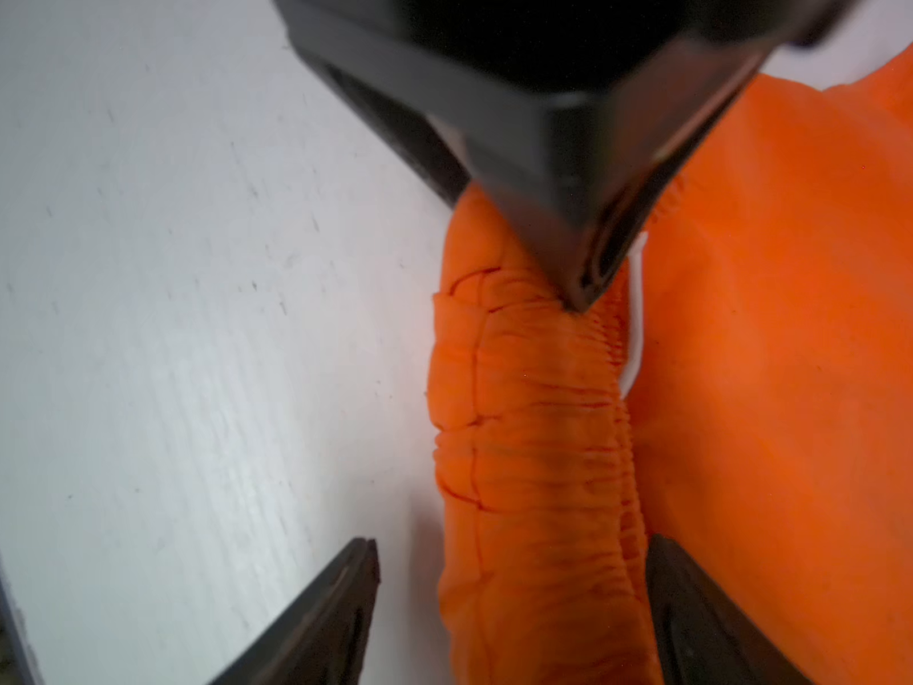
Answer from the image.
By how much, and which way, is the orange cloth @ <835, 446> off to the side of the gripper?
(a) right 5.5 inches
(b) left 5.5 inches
(a) right 5.5 inches
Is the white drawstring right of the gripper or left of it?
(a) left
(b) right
(b) right
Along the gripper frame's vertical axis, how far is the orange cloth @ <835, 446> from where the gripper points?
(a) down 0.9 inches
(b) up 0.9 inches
(a) down 0.9 inches
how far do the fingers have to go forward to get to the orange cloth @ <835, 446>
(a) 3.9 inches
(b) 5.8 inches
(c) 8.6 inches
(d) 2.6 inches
(d) 2.6 inches
